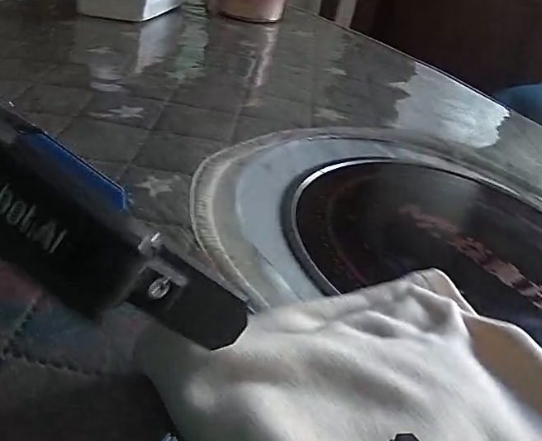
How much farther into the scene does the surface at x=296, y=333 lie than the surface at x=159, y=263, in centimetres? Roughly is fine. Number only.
6
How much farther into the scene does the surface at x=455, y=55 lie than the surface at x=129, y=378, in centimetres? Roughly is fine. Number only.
215
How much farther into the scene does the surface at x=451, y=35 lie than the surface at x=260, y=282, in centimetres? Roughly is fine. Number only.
207
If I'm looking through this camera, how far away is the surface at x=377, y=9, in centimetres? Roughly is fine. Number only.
251
